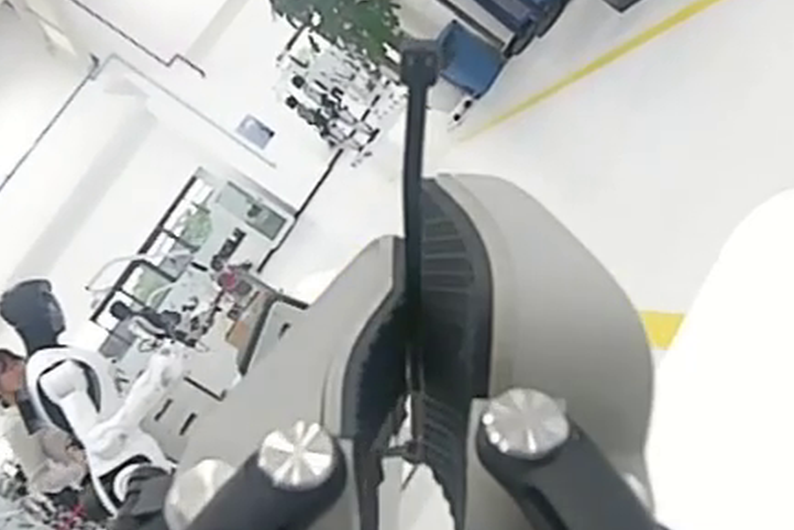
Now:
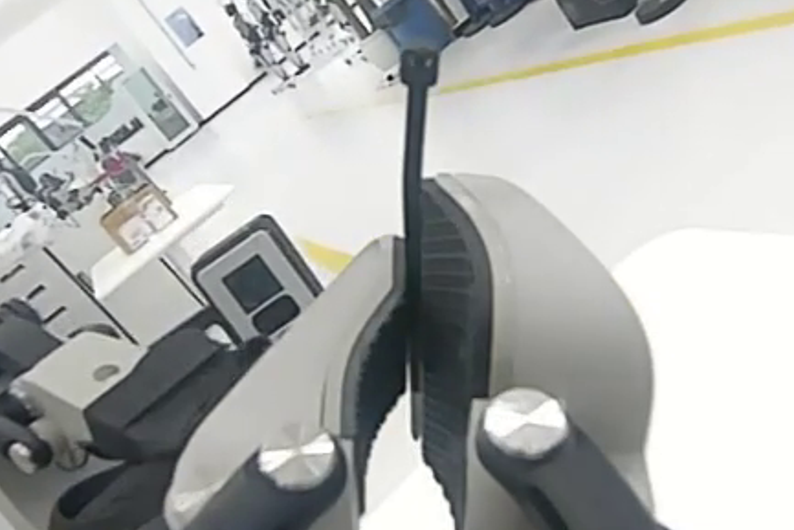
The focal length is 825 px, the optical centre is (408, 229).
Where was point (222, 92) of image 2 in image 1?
[307, 180]
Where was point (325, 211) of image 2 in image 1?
hidden
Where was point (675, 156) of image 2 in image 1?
[762, 106]
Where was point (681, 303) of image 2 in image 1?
out of view
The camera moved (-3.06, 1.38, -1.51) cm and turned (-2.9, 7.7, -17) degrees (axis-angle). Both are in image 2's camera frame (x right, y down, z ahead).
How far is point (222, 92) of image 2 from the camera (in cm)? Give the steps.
Match in image 1: (307, 180)
Lens distortion: small
Without the rotation = (307, 180) rotated by (2.9, -7.7, 17) degrees = (219, 92)
Parallax in x = 219 − 222 = -3 px, too small to triangulate
Estimated depth ≈ 666.2 cm
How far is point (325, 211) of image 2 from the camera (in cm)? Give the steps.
Match in image 1: hidden, so can't triangulate
Estimated depth ≈ 424.3 cm
